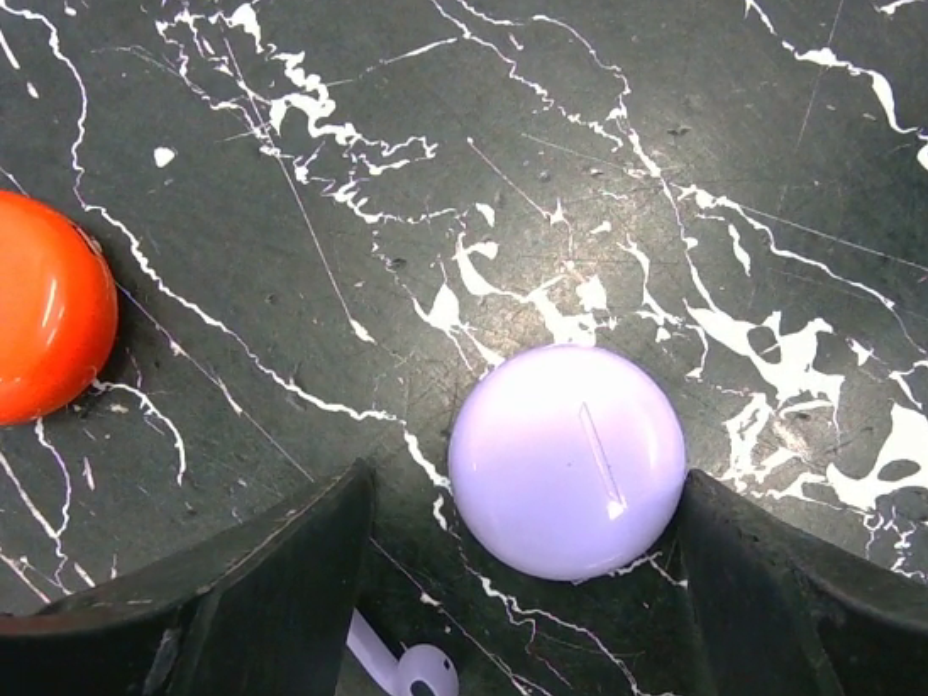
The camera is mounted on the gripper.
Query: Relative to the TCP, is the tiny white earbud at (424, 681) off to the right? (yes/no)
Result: no
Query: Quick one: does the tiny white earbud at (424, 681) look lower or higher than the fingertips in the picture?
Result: lower
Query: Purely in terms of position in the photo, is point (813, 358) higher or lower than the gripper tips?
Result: higher
